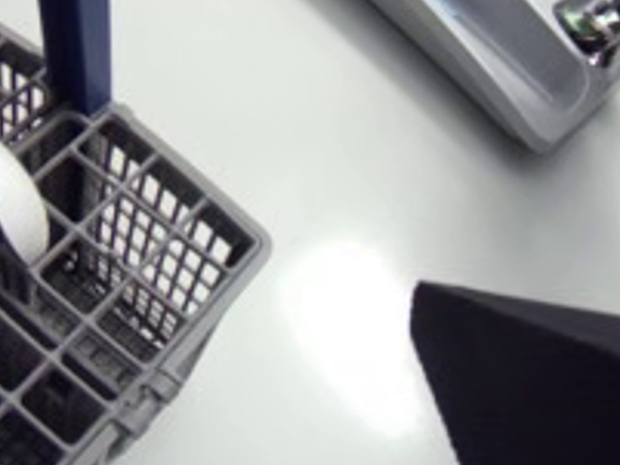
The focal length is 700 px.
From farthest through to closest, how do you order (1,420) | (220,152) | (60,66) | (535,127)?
(535,127), (220,152), (60,66), (1,420)

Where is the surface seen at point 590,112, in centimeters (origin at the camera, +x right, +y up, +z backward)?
(18.0, 7.0, -41.5)

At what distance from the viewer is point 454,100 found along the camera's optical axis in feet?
1.36

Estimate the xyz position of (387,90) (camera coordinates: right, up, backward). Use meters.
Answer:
(0.046, 0.082, -0.402)

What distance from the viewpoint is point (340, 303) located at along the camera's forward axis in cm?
32.6

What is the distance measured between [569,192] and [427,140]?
0.10 m

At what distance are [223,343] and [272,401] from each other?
0.03 m

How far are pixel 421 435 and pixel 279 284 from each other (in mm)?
96

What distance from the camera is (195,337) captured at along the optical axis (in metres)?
0.17

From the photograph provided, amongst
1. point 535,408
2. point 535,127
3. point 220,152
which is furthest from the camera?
point 535,127

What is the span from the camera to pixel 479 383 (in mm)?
93

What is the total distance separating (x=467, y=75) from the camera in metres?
0.41

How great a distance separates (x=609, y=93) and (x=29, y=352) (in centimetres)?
39.9

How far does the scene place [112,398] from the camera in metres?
0.16

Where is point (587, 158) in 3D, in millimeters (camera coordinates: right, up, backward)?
(180, 42, -426)

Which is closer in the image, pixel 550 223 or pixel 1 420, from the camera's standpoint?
pixel 1 420

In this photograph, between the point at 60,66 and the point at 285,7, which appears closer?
the point at 60,66

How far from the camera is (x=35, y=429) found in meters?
0.15

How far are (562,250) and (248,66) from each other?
0.21 meters

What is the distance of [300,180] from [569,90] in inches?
7.91

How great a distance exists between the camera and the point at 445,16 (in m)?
0.39

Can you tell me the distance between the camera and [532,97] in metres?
0.44
